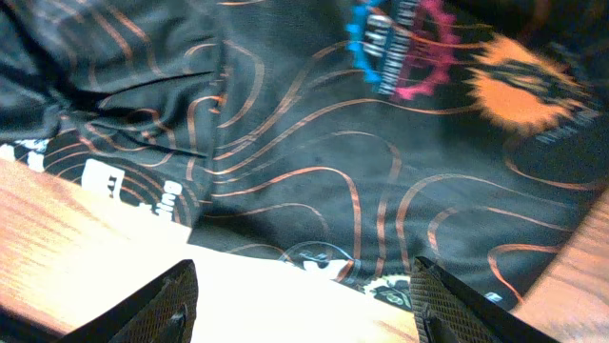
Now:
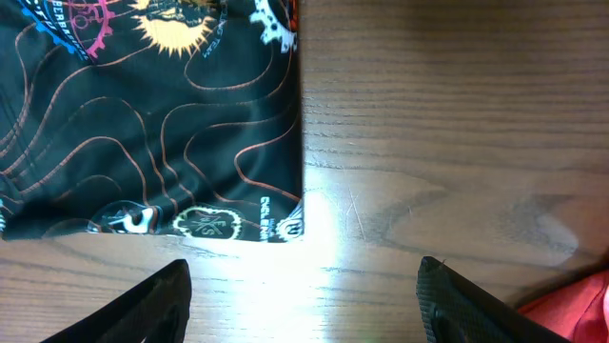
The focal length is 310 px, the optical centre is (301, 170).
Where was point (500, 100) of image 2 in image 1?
out of view
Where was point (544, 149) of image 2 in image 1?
out of view
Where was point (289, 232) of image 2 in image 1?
hidden
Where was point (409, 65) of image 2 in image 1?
out of view
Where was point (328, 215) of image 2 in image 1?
hidden
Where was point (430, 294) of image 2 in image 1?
on the gripper
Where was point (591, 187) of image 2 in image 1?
out of view
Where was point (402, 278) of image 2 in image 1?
out of view
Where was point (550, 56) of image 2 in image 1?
out of view
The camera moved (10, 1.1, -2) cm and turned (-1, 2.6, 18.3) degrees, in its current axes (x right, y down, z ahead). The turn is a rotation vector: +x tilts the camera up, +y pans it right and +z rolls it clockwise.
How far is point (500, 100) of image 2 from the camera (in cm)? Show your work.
Same point in image 1: out of view, so can't triangulate
Depth ≈ 17.2 cm
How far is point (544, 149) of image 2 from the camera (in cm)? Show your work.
Same point in image 1: out of view, so can't triangulate
Depth ≈ 18.2 cm
